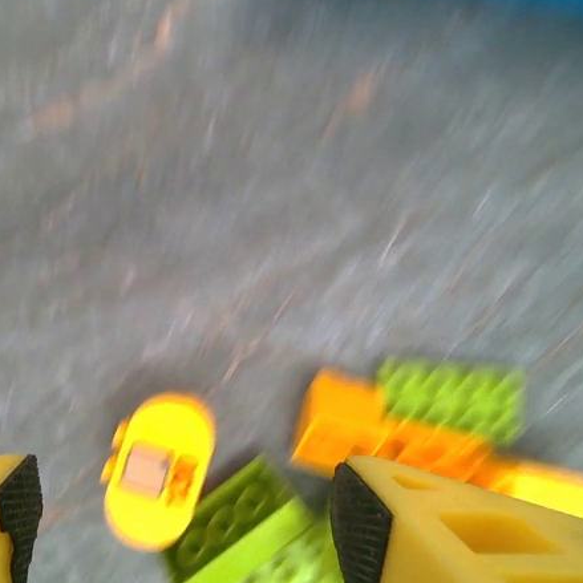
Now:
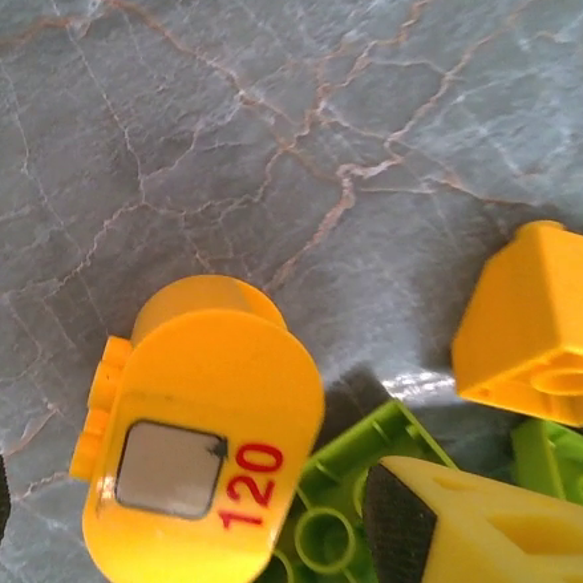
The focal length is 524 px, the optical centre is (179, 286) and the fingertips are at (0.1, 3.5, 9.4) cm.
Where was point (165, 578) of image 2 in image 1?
[142, 523]
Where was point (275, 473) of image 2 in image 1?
[194, 470]
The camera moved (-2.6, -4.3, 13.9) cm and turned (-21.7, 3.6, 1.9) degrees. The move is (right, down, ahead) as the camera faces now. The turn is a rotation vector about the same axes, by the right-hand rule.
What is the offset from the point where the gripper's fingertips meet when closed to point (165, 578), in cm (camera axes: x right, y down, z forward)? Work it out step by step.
Same point in image 1: (142, 523)
Lens distortion: small
Corrected for the turn = (142, 523) rotated by (21.7, -3.6, -1.9) degrees = (117, 312)
Parallax in y = 312 - 578 = -266 px
Pixels from centre = 312 - 286 = 26 px
Depth = (focal length * move down - pixels from centre * move ahead) / parallax = (524 * (-4.3) - 26 * 13.9) / (-266) = (-2253.2 - 361.4) / (-266) = -2614.6 / (-266) = 9.8 cm
Right of the camera = (x - centre x) * depth / focal length = (165 - 179) * 9.8 / 524 = -0.3 cm
Down from the camera = (y - centre y) * depth / focal length = (578 - 286) * 9.8 / 524 = 5.5 cm
Offset = (right, down, depth) - fingertips = (-0.3, 5.5, 9.8) - (0.1, 3.5, 9.4) = (-0.4, 2.0, 0.4) cm
Between the fingers? no
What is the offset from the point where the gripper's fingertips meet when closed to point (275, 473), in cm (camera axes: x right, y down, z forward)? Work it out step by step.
Same point in image 1: (194, 470)
Lens distortion: small
Corrected for the turn = (194, 470) rotated by (21.7, -3.6, -1.9) degrees = (163, 264)
Parallax in y = 264 - 473 = -209 px
Pixels from centre = 264 - 286 = -22 px
Depth = (focal length * move down - pixels from centre * move ahead) / parallax = (524 * (-4.3) - (-22) * 13.9) / (-209) = (-2253.2 - (-305.8)) / (-209) = -1947.4 / (-209) = 9.3 cm
Right of the camera = (x - centre x) * depth / focal length = (275 - 179) * 9.3 / 524 = 1.7 cm
Down from the camera = (y - centre y) * depth / focal length = (473 - 286) * 9.3 / 524 = 3.3 cm
Offset = (right, down, depth) - fingertips = (1.7, 3.3, 9.3) - (0.1, 3.5, 9.4) = (1.6, -0.2, -0.1) cm
Between the fingers? yes
